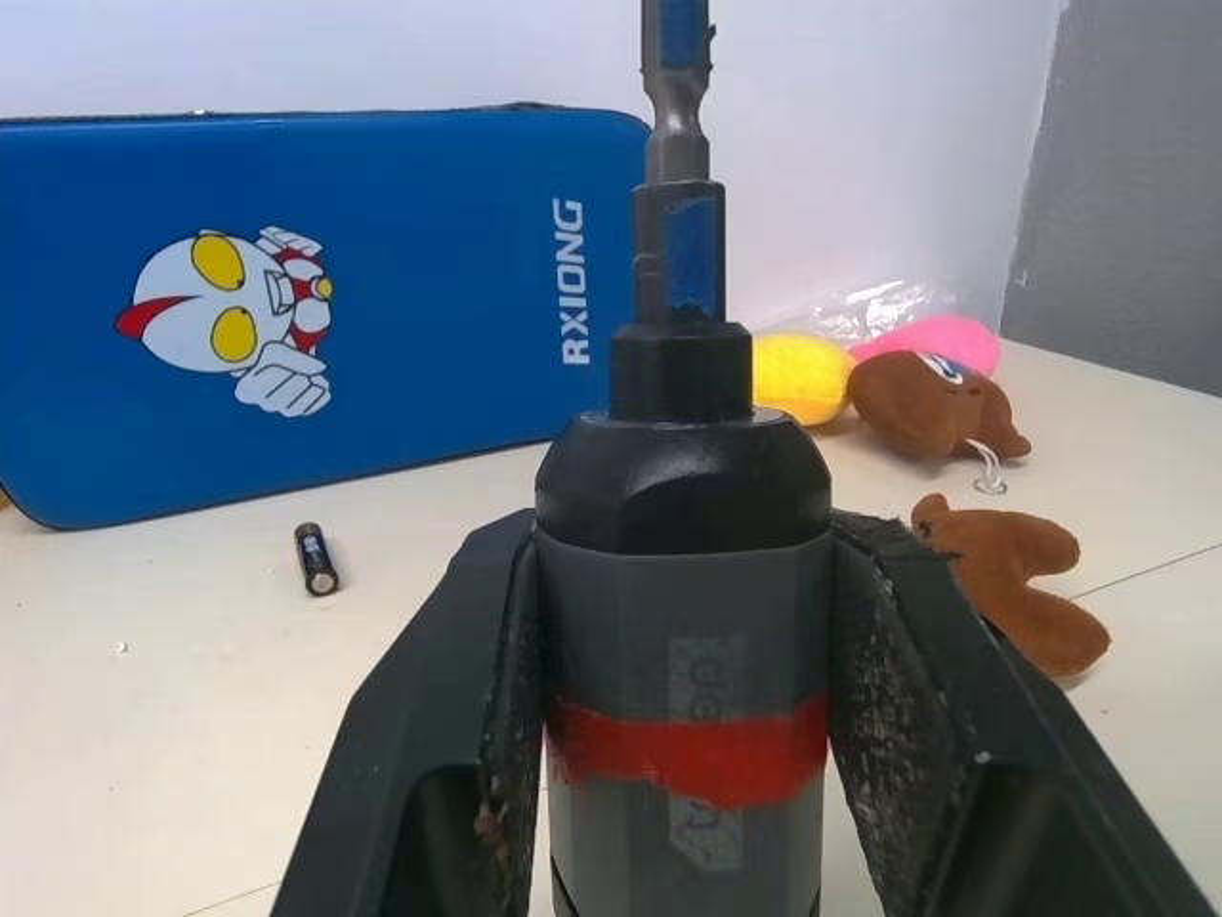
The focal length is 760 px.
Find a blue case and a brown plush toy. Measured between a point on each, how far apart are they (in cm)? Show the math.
Blue case: pixel (256, 304), depth ≈ 38.0 cm
Brown plush toy: pixel (927, 405), depth ≈ 43.0 cm
Offset across the image ≈ 36.4 cm
Depth offset = 43.0 − 38.0 = 5.0 cm
Straight-line distance = √(offset across the image² + depth offset²) = √(36.4² + 5.0²) = 36.7 cm
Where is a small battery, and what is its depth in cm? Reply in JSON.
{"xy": [319, 574], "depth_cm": 32.6}
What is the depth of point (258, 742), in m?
0.25
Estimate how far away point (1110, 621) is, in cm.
30.2
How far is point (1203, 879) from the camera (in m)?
0.20
